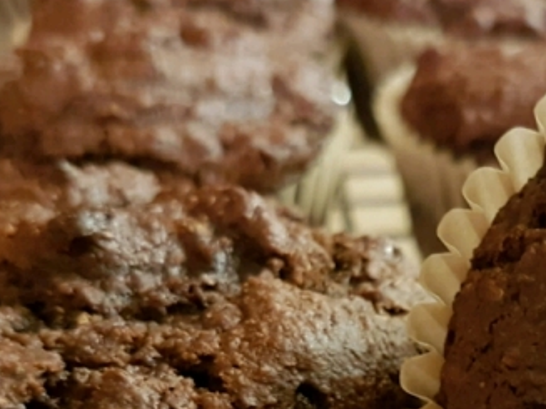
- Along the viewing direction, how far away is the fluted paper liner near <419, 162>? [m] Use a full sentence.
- The range from the camera to the fluted paper liner near <419, 162> is 0.29 m.
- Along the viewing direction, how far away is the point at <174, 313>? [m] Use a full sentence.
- The range from the camera to the point at <174, 313> is 0.22 m.
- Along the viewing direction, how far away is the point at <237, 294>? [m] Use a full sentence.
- The range from the camera to the point at <237, 294> is 0.22 m.
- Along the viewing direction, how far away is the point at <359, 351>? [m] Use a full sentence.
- The range from the camera to the point at <359, 351> is 0.22 m.
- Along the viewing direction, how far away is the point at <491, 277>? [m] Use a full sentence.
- The range from the camera to the point at <491, 277> is 0.21 m.
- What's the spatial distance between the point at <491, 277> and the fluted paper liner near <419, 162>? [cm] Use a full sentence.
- The Euclidean distance from the point at <491, 277> to the fluted paper liner near <419, 162> measures 9 cm.
